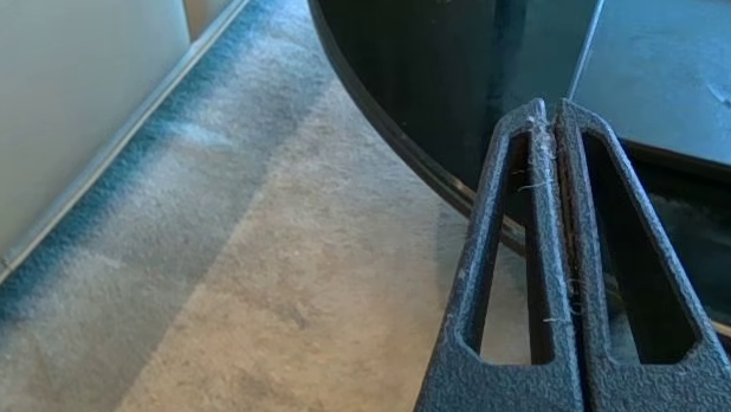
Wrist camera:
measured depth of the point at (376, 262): 98.5 centimetres.
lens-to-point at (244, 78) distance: 122.9 centimetres.
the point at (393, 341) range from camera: 91.0 centimetres.
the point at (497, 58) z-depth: 56.0 centimetres.
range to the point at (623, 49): 55.8 centimetres.
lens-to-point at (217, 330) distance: 94.3 centimetres.
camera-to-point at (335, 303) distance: 95.2 centimetres.
